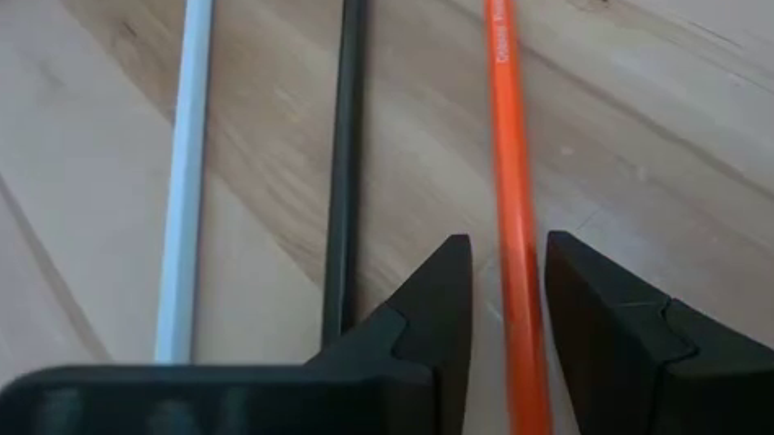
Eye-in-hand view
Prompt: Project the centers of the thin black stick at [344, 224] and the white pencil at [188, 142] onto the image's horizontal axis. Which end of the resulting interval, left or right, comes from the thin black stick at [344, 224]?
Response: right

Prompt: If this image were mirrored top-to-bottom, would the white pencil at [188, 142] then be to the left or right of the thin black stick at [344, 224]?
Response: left

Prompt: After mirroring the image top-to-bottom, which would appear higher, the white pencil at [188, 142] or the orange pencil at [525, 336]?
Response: the orange pencil

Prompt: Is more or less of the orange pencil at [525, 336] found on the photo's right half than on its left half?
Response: more

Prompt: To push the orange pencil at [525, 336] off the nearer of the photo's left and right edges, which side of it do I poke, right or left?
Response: left

